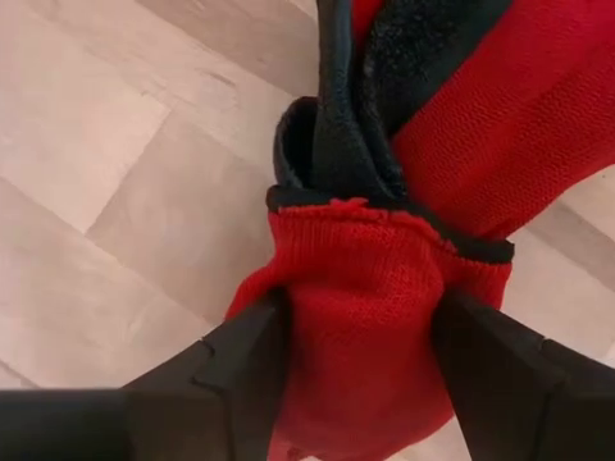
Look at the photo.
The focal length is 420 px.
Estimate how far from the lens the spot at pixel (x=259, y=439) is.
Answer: about 7.3 centimeters
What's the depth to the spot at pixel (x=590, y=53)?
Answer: about 8.3 centimeters
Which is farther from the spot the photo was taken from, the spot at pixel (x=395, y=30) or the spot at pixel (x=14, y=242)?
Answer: the spot at pixel (x=14, y=242)
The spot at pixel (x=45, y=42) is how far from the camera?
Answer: about 12.4 centimeters
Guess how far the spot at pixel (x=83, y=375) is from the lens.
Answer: about 12.9 centimeters
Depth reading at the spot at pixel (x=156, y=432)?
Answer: about 3.6 centimeters
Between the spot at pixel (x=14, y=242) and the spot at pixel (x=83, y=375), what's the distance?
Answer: about 4.5 centimeters
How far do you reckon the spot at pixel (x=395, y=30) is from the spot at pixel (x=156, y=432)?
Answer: about 8.6 centimeters
